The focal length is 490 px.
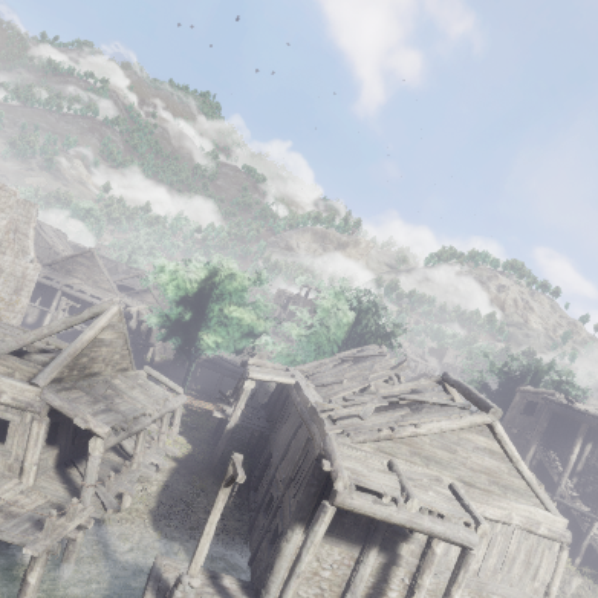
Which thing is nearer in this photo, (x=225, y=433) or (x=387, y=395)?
(x=387, y=395)

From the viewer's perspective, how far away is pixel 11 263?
33296 mm

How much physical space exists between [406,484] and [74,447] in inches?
499

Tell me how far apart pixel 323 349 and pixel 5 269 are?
2232cm

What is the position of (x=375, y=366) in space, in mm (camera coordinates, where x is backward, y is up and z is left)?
(-24730, -3621, -3883)

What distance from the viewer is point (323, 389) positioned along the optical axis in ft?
77.3

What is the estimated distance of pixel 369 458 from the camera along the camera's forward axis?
49.6ft

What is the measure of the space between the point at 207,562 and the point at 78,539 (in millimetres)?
6031

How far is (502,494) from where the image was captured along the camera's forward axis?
52.3ft

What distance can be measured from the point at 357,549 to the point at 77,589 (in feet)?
29.3

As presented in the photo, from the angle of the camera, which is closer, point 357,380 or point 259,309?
point 357,380

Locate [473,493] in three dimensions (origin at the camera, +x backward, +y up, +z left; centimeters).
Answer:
(-1571, -660, -584)

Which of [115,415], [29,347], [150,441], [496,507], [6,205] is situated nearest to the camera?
[496,507]

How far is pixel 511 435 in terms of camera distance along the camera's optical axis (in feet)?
103

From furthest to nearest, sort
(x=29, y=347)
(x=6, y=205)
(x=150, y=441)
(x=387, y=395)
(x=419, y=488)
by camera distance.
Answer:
1. (x=6, y=205)
2. (x=150, y=441)
3. (x=29, y=347)
4. (x=387, y=395)
5. (x=419, y=488)

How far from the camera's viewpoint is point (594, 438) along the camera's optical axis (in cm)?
2989

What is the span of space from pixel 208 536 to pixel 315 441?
487 cm

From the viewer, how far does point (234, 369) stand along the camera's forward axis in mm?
42752

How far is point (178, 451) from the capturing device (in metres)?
23.9

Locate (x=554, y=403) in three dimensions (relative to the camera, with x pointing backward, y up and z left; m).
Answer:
(-30.16, -6.72, -15.92)

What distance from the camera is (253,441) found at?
2773 cm

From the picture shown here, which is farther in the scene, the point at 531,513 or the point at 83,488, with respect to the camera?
the point at 531,513

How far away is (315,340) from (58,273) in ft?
85.3
